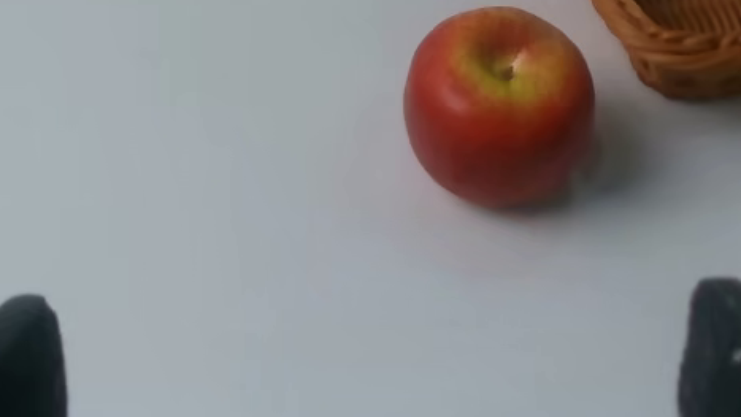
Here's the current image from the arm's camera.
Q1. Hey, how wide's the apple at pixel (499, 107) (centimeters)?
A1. 8.0 cm.

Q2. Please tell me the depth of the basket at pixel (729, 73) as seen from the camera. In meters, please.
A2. 0.421 m.

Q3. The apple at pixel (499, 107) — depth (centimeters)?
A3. 39.0 cm.

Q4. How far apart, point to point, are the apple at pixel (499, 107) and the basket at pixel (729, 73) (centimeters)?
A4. 11.0 cm.

